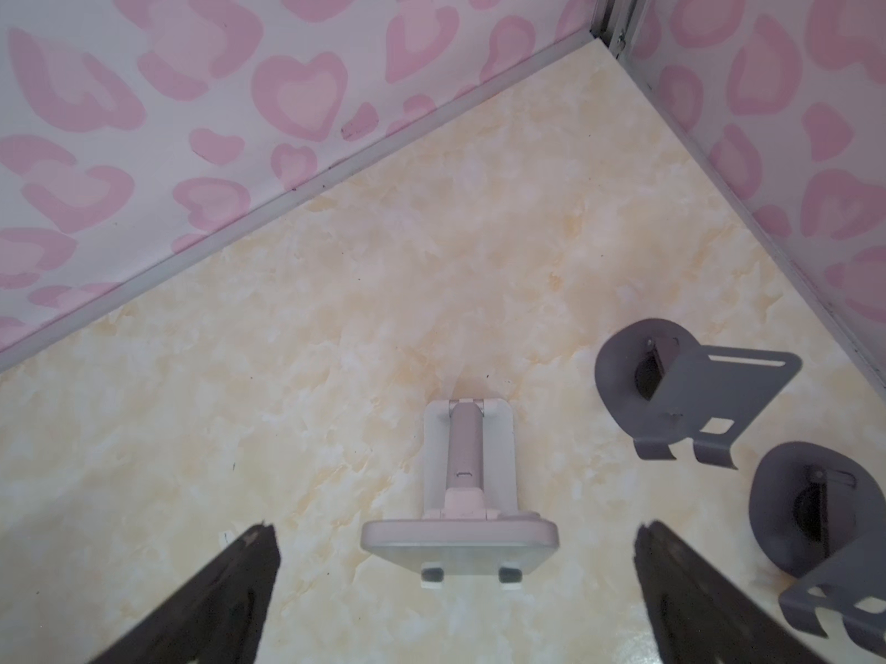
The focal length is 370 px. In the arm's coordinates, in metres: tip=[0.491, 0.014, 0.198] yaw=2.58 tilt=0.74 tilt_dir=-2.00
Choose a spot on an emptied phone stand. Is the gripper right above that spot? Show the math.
Emptied phone stand: pixel (473, 533)
Going straight down, the gripper lands at: (460, 519)
Gap right in the image ≈ 0.004 m
Gap up in the image ≈ -0.005 m
Image right, in the arm's axes = (cos(yaw), sin(yaw)) = (cos(2.58), sin(2.58)) = (-0.846, 0.533)
Image up, in the arm's axes = (-sin(yaw), cos(yaw)) = (-0.533, -0.846)
Move = gap right × image right + gap up × image up = 0.004 × (-0.846, 0.533) + (-0.005) × (-0.533, -0.846) = (-0.001, 0.006) m
Goal = tip + move = (0.491, 0.014) + (-0.001, 0.006) = (0.490, 0.020) m
Distance to move = √((-0.001)² + 0.006²) = 0.006 m
Lined up (within 0.02 m)? 0.006 < 0.02, so yes
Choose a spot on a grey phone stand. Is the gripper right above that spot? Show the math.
Grey phone stand: pixel (868, 568)
Going straight down, the gripper lands at: (460, 519)
Gap right in the image ≈ 0.213 m
Gap up in the image ≈ -0.041 m
Image right, in the arm's axes = (cos(yaw), sin(yaw)) = (cos(2.58), sin(2.58)) = (-0.846, 0.533)
Image up, in the arm's axes = (-sin(yaw), cos(yaw)) = (-0.533, -0.846)
Move = gap right × image right + gap up × image up = 0.213 × (-0.846, 0.533) + (-0.041) × (-0.533, -0.846) = (-0.158, 0.148) m
Goal = tip + move = (0.491, 0.014) + (-0.158, 0.148) = (0.333, 0.162) m
Distance to move = √((-0.158)² + 0.148²) = 0.216 m
Lined up (within 0.02 m)? 0.216 ≥ 0.02, so no
